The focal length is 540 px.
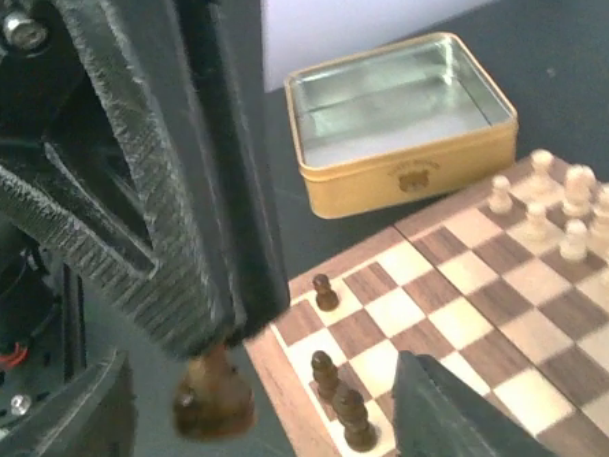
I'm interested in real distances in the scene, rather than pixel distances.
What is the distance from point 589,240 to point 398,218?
0.142m

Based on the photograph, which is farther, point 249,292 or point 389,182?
point 389,182

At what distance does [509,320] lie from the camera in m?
0.349

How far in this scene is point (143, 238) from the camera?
3.88 inches

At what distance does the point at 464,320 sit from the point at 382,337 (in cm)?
5.3

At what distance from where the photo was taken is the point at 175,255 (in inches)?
3.29

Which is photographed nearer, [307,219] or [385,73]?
[307,219]

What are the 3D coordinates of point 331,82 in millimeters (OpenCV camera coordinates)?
(29, -161, 590)

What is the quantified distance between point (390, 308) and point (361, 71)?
31.0cm

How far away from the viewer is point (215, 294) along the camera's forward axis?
8.3 centimetres

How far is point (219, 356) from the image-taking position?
3.71 inches

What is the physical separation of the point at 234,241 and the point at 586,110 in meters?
0.512

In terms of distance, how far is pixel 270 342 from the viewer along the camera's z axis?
0.374m

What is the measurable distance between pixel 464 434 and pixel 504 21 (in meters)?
0.704

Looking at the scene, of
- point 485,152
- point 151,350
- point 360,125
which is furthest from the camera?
point 360,125

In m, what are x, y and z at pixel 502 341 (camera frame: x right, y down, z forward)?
(0.119, 0.068, 0.340)

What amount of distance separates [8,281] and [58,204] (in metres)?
0.364

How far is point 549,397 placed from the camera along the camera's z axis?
1.020 feet

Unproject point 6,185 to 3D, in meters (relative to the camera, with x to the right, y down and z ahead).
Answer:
(-0.057, -0.008, 0.096)

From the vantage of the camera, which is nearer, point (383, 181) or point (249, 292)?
point (249, 292)

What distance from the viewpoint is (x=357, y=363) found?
350 millimetres

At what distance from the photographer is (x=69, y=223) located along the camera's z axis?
0.093m

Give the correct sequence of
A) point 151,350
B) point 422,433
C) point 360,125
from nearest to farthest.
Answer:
point 422,433 → point 151,350 → point 360,125
